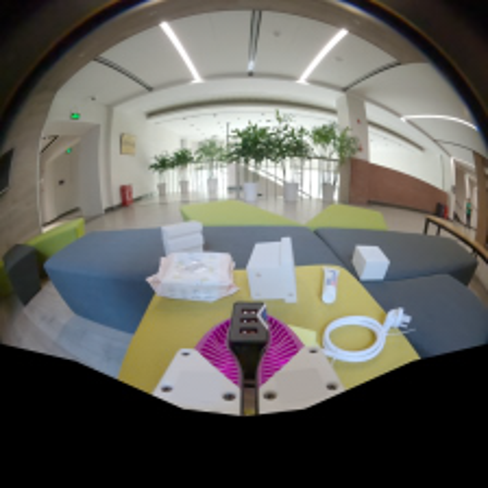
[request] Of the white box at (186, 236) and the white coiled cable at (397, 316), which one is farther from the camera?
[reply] the white box
